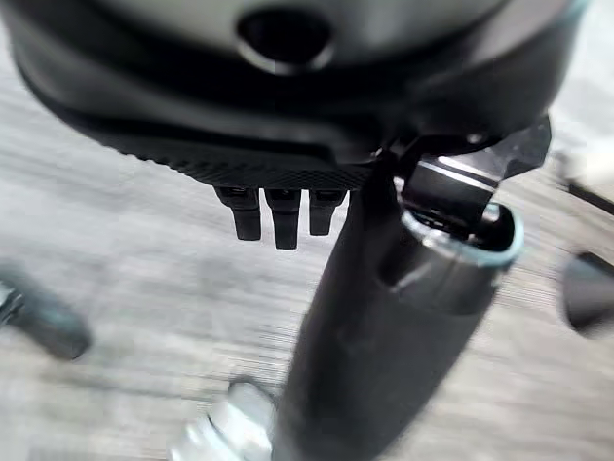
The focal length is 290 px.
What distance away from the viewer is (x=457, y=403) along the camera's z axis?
2.217 ft

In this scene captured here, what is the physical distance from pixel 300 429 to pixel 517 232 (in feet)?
0.335

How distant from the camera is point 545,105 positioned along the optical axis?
0.063 m

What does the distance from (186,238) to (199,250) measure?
0.104 feet

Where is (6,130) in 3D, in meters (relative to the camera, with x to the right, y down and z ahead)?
(-0.486, -0.162, 0.497)

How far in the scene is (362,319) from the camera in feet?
0.281

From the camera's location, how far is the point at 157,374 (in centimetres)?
52.0

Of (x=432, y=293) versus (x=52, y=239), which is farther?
(x=52, y=239)

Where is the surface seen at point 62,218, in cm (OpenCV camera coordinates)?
(-40.3, -1.9, 50.6)

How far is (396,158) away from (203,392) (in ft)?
1.950

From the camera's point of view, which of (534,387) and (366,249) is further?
(534,387)

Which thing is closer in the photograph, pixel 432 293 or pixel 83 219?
pixel 432 293

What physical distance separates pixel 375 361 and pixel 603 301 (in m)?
1.018

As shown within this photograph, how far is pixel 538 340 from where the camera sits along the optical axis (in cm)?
75.9

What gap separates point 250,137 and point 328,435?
10.3cm

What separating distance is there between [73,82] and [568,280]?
107.3 cm

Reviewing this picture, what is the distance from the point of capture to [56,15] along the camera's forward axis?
4.1 cm

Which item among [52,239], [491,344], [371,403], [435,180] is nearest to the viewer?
[435,180]

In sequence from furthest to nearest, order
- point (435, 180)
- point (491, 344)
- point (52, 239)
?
point (491, 344), point (52, 239), point (435, 180)

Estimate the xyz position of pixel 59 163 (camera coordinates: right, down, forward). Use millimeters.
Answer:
(-410, -111, 512)

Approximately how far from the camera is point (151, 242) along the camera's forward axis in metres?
0.535

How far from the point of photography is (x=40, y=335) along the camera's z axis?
1.581 feet

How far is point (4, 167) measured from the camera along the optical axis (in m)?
0.491
